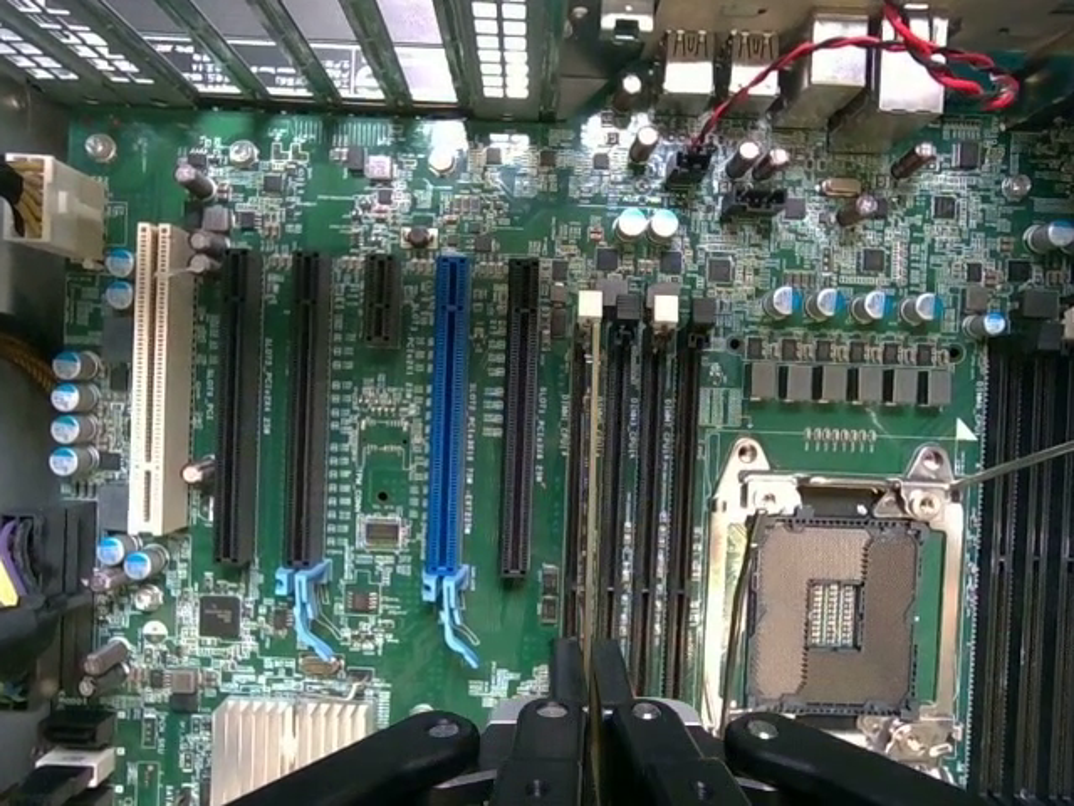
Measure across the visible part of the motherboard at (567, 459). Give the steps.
True size: about 27.3 cm
Endpoints: (52, 458), (980, 461)
Size in the image = sqrt((980 - 52)^2 + (461 - 458)^2) = 928 px
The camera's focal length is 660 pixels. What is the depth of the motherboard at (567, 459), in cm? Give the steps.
Depth = focal length * true size / size in the image = 660 * 27.3 / 928 = 19.4 cm
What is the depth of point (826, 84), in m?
0.17
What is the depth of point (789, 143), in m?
0.20
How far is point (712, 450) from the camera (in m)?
0.20
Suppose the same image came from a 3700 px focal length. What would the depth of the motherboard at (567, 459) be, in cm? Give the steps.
Depth = focal length * true size / size in the image = 3700 * 27.3 / 928 = 108.8 cm
